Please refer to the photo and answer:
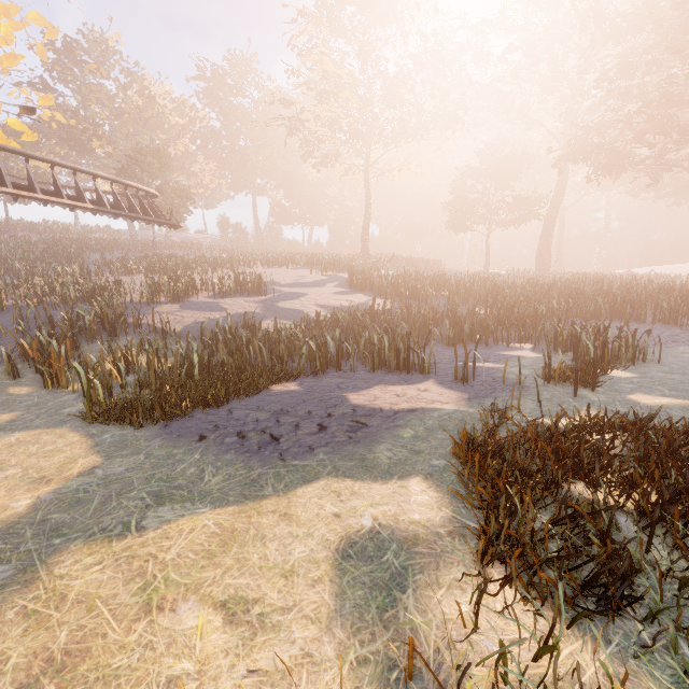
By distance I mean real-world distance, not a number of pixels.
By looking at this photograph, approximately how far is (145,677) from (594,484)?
4.51m

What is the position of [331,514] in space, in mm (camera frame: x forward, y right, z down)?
(3729, -146, 1835)

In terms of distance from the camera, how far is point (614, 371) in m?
9.06

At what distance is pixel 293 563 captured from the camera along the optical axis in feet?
10.1

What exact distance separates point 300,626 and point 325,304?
17484mm

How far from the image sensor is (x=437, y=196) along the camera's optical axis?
56.8 m

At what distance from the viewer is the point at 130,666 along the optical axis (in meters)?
2.26

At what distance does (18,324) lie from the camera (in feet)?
41.0

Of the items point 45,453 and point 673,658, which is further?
point 45,453

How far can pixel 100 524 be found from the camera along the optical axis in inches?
144

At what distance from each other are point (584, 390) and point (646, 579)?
560cm

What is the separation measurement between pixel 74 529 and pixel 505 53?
116ft

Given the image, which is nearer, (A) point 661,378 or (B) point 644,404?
(B) point 644,404

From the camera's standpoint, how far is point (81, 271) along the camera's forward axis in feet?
77.6

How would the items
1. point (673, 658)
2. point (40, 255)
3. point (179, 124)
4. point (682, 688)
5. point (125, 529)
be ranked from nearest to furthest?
point (682, 688), point (673, 658), point (125, 529), point (40, 255), point (179, 124)

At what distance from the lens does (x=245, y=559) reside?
3.13 m

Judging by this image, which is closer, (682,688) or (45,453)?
(682,688)

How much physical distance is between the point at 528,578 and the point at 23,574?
14.3 feet

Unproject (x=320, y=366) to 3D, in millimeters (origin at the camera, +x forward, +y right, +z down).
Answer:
(10180, -716, 652)

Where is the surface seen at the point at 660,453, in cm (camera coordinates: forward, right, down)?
(424, 389, 135)

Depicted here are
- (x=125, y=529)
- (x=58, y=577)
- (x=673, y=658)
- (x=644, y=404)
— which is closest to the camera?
(x=673, y=658)

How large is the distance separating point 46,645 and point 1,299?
19.2m

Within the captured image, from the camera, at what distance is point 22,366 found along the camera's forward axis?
10523mm
